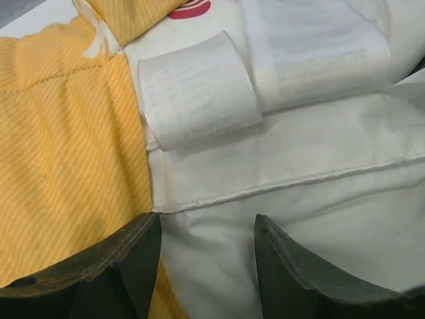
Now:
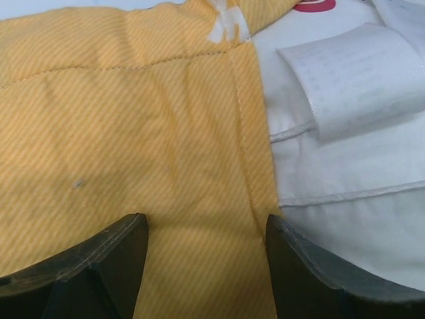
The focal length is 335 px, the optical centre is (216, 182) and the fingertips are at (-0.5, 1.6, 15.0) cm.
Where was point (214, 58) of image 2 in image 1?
[89, 73]
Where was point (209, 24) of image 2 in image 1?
[88, 40]
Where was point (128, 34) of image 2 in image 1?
[15, 60]
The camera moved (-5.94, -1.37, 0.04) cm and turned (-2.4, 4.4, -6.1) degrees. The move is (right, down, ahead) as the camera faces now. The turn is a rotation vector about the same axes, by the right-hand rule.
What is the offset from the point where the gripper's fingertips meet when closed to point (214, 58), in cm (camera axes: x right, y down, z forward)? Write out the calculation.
Same point in image 1: (89, 73)
Lens distortion: small
Without the rotation = (89, 73) rotated by (2.4, -4.4, 6.1) degrees = (70, 38)
Shift in x = 70 - 214 = -144 px
Pixels from centre = 70 - 216 = -146 px
Depth = (focal length * move right - pixels from centre * move ahead) / shift = (335 * (-5.94) - (-146) * 0.04) / (-144) = (-1989.9 - (-5.84)) / (-144) = -1984.06 / (-144) = 13.8 cm
Right of the camera = (x - centre x) * depth / focal length = (214 - 216) * 13.8 / 335 = -0.1 cm
Down from the camera = (y - centre y) * depth / focal length = (58 - 182) * 13.8 / 335 = -5.1 cm
From the fingertips = (right, down, depth) - fingertips = (-0.1, -5.1, 13.8) - (-0.5, 1.6, 15.0) = (0.4, -6.7, -1.2) cm
Between the fingers? no
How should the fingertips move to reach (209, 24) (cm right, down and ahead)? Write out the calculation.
Same point in image 1: (88, 40)
Lens distortion: small
Without the rotation = (88, 40) rotated by (2.4, -4.4, 6.1) degrees = (72, 3)
Shift in x = 72 - 209 = -137 px
Pixels from centre = 72 - 216 = -144 px
Depth = (focal length * move right - pixels from centre * move ahead) / shift = (335 * (-5.94) - (-144) * 0.04) / (-137) = (-1989.9 - (-5.76)) / (-137) = -1984.14 / (-137) = 14.5 cm
Right of the camera = (x - centre x) * depth / focal length = (209 - 216) * 14.5 / 335 = -0.3 cm
Down from the camera = (y - centre y) * depth / focal length = (24 - 182) * 14.5 / 335 = -6.8 cm
From the fingertips = (right, down, depth) - fingertips = (-0.3, -6.8, 14.5) - (-0.5, 1.6, 15.0) = (0.2, -8.4, -0.5) cm
Between the fingers? no
